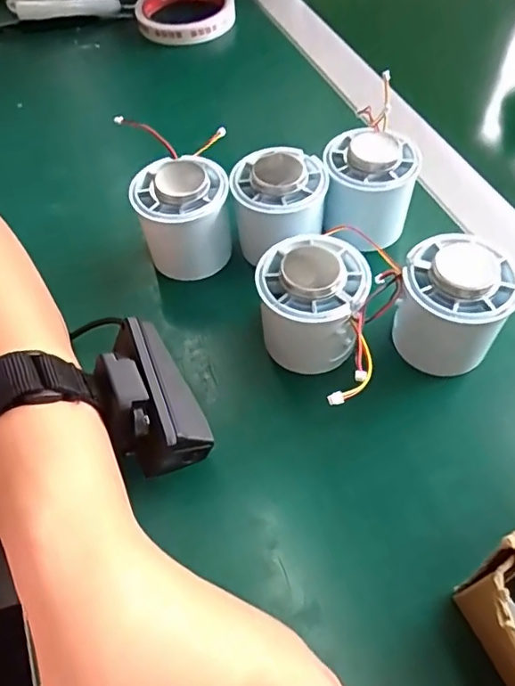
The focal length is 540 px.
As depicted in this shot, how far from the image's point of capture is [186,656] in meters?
0.153

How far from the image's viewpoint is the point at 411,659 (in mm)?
218

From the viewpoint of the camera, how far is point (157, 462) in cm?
23.6

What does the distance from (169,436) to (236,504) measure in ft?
0.164

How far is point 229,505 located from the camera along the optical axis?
0.249 metres

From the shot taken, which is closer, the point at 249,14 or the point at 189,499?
the point at 189,499

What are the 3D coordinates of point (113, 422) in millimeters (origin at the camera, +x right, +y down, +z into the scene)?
(-60, 33, 226)

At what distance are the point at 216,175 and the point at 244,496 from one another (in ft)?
0.579

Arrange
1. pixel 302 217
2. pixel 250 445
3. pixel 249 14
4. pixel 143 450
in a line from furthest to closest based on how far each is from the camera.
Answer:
pixel 249 14 → pixel 302 217 → pixel 250 445 → pixel 143 450

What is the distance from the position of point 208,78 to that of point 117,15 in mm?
112

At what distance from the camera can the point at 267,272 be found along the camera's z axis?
268 mm

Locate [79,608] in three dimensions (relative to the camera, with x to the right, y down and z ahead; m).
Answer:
(-0.053, 0.078, 0.160)

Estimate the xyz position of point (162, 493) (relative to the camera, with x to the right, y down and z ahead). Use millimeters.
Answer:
(-43, 69, 248)

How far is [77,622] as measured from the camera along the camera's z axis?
0.520 feet

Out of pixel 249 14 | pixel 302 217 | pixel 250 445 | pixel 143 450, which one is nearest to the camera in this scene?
pixel 143 450

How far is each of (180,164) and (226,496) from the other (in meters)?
0.188

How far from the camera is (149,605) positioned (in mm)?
162

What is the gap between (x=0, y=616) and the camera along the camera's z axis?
1.441ft

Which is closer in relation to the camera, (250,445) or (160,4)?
(250,445)

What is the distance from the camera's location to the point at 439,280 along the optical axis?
255 millimetres

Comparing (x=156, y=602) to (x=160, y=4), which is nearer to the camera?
(x=156, y=602)

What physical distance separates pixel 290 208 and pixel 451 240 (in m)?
0.085

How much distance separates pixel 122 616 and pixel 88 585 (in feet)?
0.047
